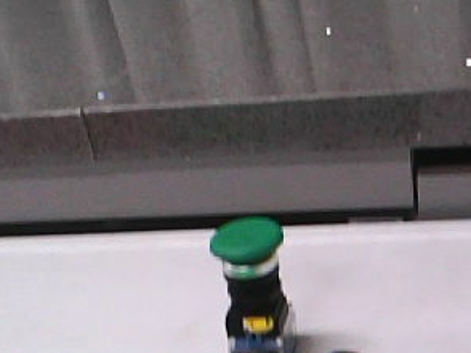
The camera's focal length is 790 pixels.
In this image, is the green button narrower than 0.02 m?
no
